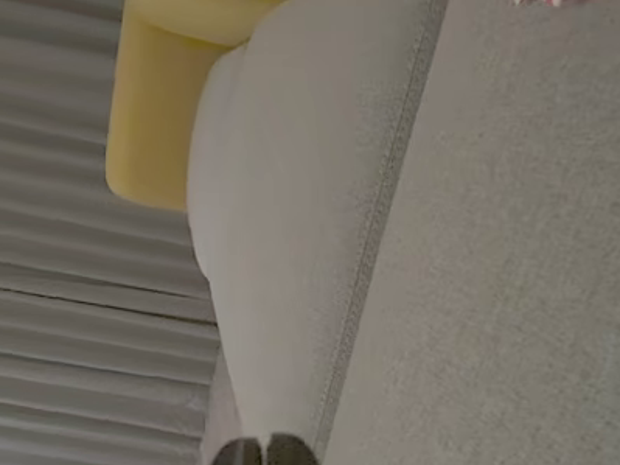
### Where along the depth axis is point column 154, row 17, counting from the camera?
It's roughly 245.5 cm from the lens.

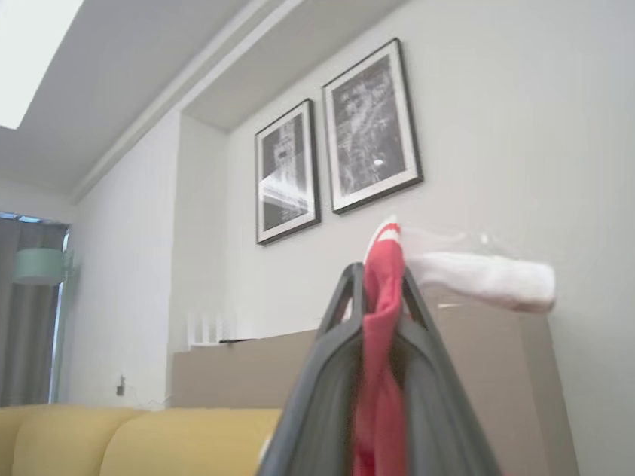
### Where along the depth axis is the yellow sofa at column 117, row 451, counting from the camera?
It's roughly 118.8 cm from the lens.

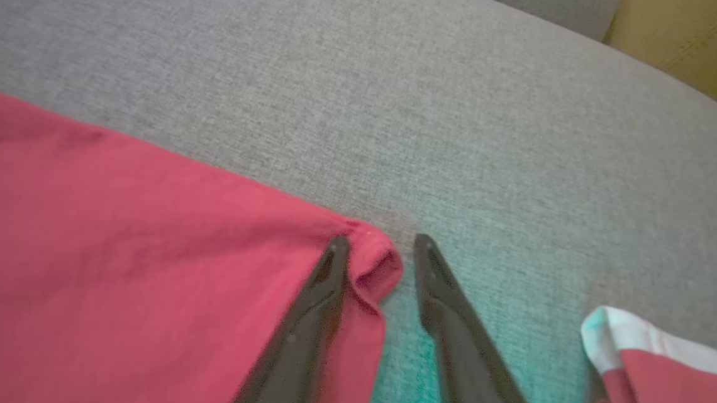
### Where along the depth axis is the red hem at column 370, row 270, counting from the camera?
It's roughly 9.5 cm from the lens.

